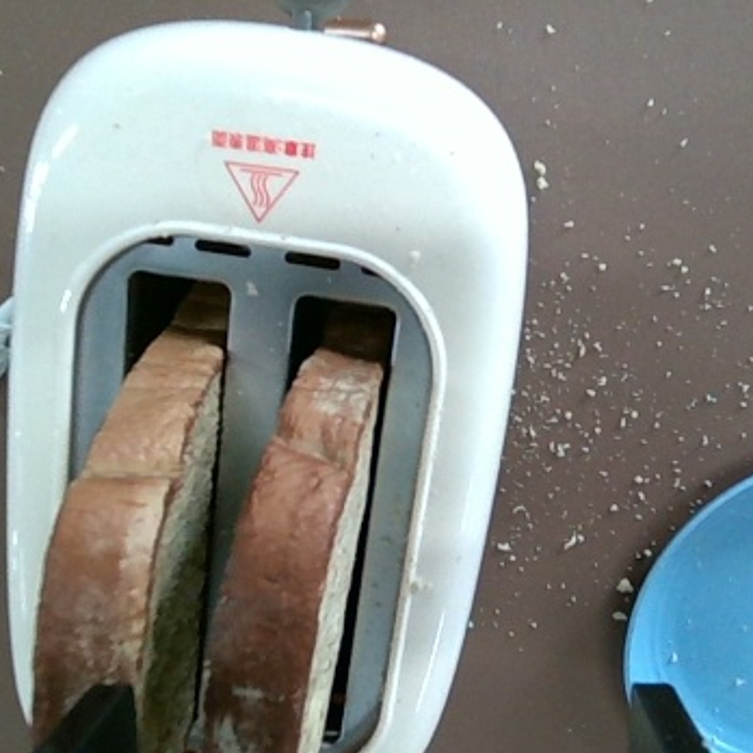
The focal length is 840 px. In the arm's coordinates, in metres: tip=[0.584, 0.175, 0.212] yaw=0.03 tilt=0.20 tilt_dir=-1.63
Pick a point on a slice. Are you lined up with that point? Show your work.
Slice: at (280, 613)
Going straight down, the gripper lands at: (401, 561)
Gap right in the image ≈ -0.016 m
Gap up in the image ≈ 0.027 m (as if seen from straight overhead; perspective puts the point's pixel below the landing spot)
Image right, in the arm's axes = (cos(yaw), sin(yaw)) = (cos(0.03), sin(0.03)) = (1.000, 0.030)
Image up, in the arm's axes = (-sin(yaw), cos(yaw)) = (-0.030, 1.000)
Move = gap right × image right + gap up × image up = -0.016 × (1.000, 0.030) + 0.027 × (-0.030, 1.000) = (-0.017, 0.027) m
Target = tip + move = (0.584, 0.175) + (-0.017, 0.027) = (0.567, 0.202) m
Distance to move = √((-0.017)² + 0.027²) = 0.032 m
Lined up (within 0.02 m)? 0.032 ≥ 0.02, so no
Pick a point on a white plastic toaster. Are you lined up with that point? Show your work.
White plastic toaster: at (297, 169)
Going straight down, the gripper lands at: (401, 561)
Gap right in the image ≈ -0.020 m
Gap up in the image ≈ 0.100 m
Image right, in the arm's axes = (cos(yaw), sin(yaw)) = (cos(0.03), sin(0.03)) = (1.000, 0.030)
Image up, in the arm's axes = (-sin(yaw), cos(yaw)) = (-0.030, 1.000)
Move = gap right × image right + gap up × image up = -0.020 × (1.000, 0.030) + 0.100 × (-0.030, 1.000) = (-0.023, 0.099) m
Target = tip + move = (0.584, 0.175) + (-0.023, 0.099) = (0.561, 0.274) m
Distance to move = √((-0.023)² + 0.099²) = 0.102 m
Lined up (within 0.02 m)? 0.102 ≥ 0.02, so no
